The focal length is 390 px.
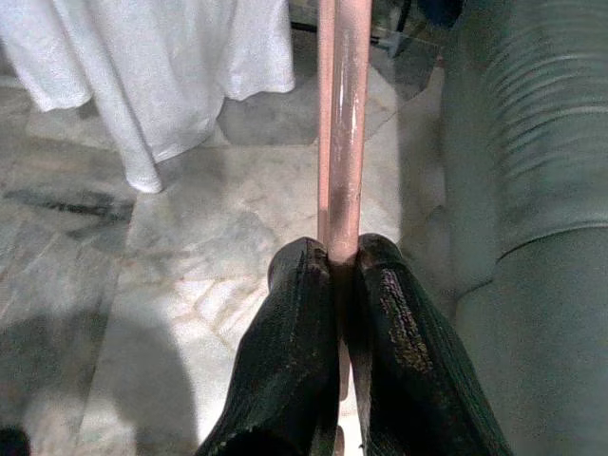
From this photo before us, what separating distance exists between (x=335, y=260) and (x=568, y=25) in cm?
59.6

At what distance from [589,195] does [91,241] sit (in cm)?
79.5

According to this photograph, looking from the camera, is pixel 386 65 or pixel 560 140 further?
pixel 386 65

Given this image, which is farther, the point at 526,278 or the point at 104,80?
the point at 104,80

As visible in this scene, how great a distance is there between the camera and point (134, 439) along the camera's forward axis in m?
0.63

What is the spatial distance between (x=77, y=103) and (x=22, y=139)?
15.78 inches

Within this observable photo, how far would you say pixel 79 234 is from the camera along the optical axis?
74.2 centimetres

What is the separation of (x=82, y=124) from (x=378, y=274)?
0.94m

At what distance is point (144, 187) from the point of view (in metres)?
0.78

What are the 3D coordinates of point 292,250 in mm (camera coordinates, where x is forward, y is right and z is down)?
(86, -3, 6)

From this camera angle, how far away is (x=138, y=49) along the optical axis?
1.914 feet

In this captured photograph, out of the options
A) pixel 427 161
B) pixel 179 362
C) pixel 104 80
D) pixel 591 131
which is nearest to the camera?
pixel 591 131

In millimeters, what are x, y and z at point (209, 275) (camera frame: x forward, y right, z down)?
(745, -184, 102)

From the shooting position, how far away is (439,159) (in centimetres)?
91.8

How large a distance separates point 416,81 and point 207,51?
1.847 feet

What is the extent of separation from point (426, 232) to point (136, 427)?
675 millimetres

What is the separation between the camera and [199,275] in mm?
743

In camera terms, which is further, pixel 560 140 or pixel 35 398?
pixel 35 398

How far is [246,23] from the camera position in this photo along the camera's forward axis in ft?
2.42

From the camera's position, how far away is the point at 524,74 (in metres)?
0.52

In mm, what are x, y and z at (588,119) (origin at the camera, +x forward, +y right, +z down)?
(436, 328, -120)

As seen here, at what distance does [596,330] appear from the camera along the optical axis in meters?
0.36

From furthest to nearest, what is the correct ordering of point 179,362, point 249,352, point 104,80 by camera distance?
point 179,362, point 104,80, point 249,352
